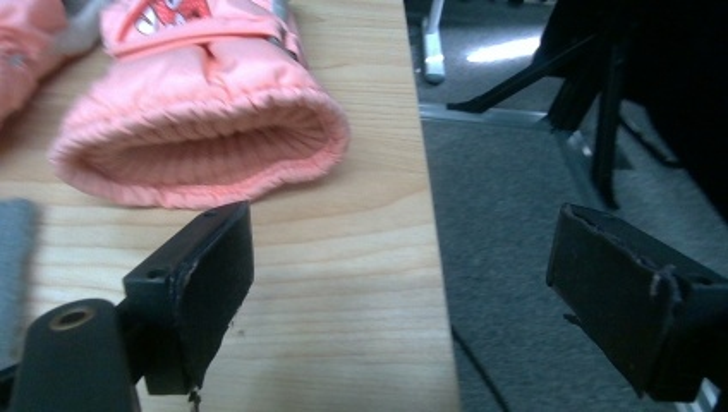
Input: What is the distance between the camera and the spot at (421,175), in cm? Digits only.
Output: 17.3
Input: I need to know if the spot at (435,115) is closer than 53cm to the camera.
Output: nope
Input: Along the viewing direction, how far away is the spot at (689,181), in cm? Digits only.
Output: 111.2
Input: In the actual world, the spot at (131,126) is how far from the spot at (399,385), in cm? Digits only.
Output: 11.6
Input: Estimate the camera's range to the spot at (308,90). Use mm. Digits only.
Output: 124
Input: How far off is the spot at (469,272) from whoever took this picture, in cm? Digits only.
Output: 86.4
